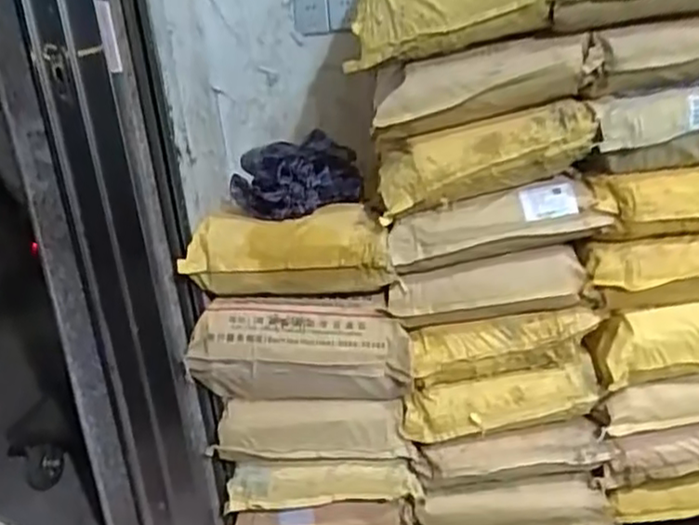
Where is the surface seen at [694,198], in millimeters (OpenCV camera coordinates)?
(635, -117, 1262)

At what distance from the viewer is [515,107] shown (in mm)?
1334

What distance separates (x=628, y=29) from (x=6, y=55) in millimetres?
1115

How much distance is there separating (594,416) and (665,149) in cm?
53.7

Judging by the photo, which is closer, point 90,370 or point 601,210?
point 601,210

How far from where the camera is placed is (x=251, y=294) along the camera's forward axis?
1389 mm

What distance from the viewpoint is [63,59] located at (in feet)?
4.05

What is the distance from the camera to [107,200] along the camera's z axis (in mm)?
1307

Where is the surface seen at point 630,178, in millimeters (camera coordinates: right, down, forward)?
(536, -160, 1308)

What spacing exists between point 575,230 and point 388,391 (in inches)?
19.55

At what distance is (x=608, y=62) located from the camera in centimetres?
124.8

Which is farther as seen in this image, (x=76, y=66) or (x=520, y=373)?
(x=520, y=373)

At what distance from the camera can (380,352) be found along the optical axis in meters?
1.39

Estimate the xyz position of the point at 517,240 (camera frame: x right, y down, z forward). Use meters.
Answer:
(0.329, -0.043, 1.346)

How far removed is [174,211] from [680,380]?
1051mm

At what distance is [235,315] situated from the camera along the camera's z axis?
4.593ft

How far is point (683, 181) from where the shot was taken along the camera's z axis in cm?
131.3

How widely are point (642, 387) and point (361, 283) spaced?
0.59m

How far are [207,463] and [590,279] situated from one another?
88.1 centimetres

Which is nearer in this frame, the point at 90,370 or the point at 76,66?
the point at 76,66

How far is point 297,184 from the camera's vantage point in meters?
1.37
